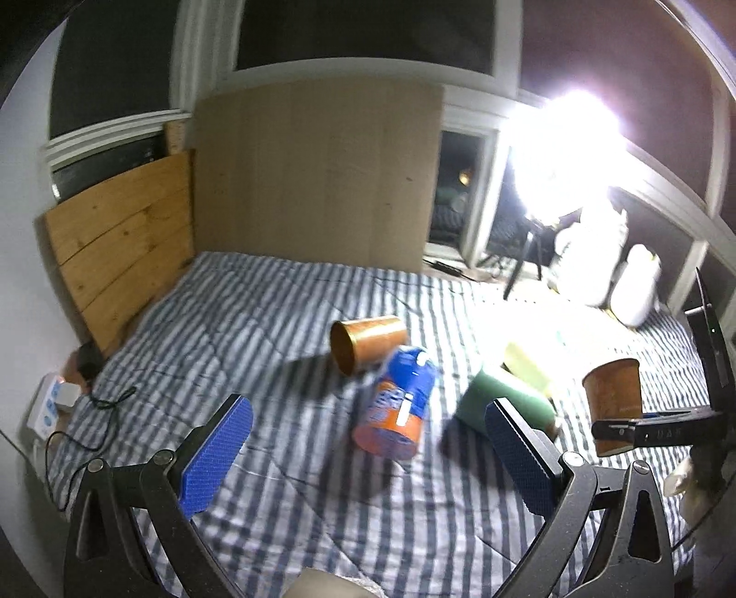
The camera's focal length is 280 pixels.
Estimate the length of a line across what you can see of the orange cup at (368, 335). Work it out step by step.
Actual size ~ 10.3 cm
Edges: (331, 353), (400, 320)
Size in pixels = sqrt((400 - 331)**2 + (353 - 320)**2) = 76 px
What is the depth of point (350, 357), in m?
0.36
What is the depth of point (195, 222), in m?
0.59
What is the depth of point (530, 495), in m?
0.07
